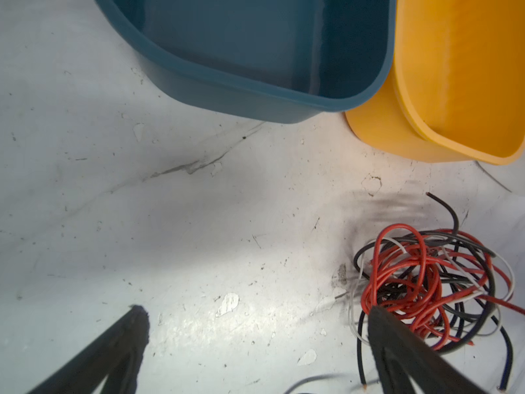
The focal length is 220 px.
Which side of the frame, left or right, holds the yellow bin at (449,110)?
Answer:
right
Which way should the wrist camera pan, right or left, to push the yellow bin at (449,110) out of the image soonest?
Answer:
left
